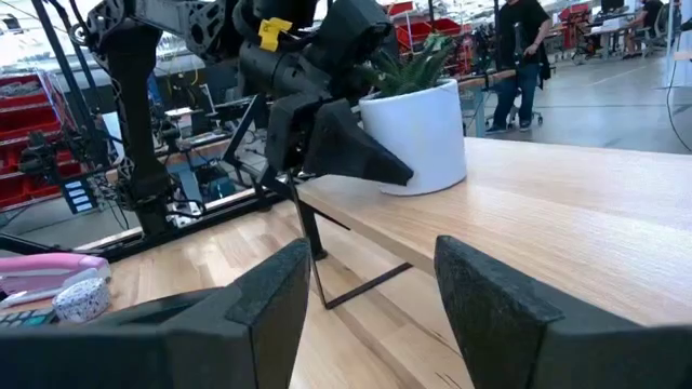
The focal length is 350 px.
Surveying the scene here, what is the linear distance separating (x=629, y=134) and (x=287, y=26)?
3.138 meters

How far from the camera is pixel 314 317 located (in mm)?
367

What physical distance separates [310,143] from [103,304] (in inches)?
16.51

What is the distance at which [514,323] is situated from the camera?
6.8cm

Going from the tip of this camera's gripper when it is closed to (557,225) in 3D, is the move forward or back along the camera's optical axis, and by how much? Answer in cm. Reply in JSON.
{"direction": "forward", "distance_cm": 8.2}

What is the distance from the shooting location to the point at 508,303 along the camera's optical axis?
0.226 feet

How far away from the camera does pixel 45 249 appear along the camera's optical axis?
1.876ft

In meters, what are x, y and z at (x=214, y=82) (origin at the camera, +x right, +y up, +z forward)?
(-1.124, 0.961, 2.973)

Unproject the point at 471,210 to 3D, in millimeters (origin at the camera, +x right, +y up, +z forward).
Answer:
(81, -9, 228)

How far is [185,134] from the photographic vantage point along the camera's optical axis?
1.996 metres

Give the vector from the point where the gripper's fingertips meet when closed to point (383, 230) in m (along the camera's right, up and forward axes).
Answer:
(0.013, -0.004, 0.114)

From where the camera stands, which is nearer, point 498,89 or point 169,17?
point 169,17

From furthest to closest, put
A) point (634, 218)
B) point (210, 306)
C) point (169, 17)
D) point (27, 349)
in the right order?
point (169, 17), point (634, 218), point (210, 306), point (27, 349)

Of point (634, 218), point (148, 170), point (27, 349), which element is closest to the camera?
point (27, 349)

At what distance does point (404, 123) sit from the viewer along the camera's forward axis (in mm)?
249

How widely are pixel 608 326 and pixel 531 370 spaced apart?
0.015m

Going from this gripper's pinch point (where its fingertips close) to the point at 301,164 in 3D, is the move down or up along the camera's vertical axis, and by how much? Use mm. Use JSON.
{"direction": "up", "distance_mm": 43}

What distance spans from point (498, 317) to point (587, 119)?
377.8 centimetres

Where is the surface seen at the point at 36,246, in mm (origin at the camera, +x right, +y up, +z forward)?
(-505, -83, 564)

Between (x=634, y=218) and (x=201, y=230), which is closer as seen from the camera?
(x=634, y=218)

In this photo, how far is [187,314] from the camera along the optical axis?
0.060m

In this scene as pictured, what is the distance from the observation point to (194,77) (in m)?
2.895

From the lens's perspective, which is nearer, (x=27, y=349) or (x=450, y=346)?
(x=27, y=349)

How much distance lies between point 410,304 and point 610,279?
229 mm

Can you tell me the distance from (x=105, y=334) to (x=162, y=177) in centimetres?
68.3

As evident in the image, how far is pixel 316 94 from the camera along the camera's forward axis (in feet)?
0.888

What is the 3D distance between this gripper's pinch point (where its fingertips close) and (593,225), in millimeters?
141
